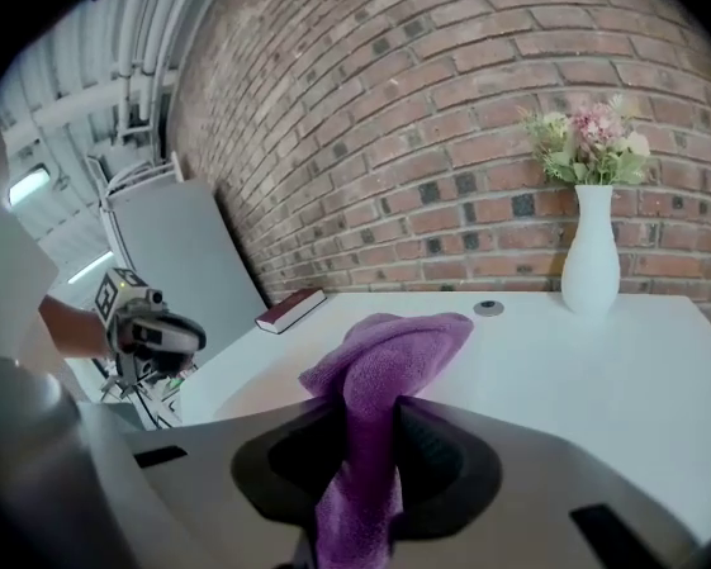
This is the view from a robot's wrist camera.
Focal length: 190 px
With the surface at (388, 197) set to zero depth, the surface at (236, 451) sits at -15.8 in.
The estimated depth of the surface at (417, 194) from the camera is 15.7 in.
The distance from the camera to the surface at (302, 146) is 20.1 in.
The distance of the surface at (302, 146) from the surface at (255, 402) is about 26.8 in.
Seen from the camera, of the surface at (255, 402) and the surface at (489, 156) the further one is the surface at (255, 402).
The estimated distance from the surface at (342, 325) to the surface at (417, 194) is 14.2 in.
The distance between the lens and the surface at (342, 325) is 19.0 in.
